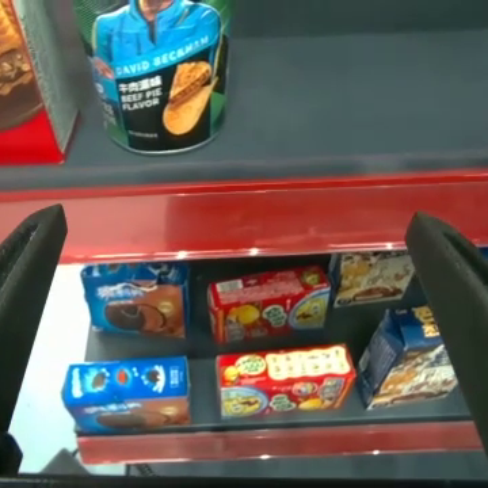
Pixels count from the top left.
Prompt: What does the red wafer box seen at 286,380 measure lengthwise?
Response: around 14.9 cm

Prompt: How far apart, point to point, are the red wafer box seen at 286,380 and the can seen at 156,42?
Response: around 38.9 cm

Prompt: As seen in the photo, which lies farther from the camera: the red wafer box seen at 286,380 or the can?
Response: the red wafer box

